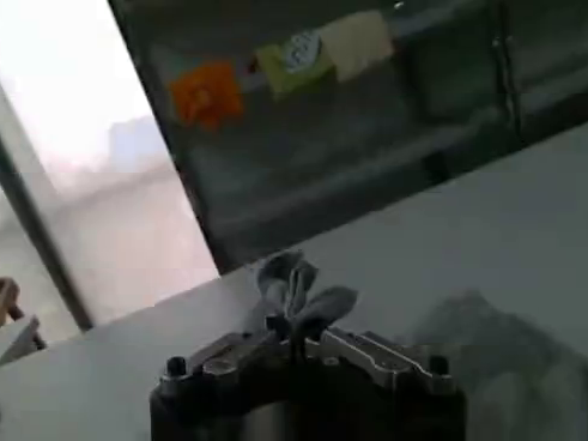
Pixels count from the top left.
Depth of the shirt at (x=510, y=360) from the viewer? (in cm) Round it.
29 cm
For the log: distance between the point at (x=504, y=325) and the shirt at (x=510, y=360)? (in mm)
41 mm
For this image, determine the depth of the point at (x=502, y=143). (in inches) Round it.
50 in
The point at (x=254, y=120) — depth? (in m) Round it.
1.47 m
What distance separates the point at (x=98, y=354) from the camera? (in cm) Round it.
51 cm
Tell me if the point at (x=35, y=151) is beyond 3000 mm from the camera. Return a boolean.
false
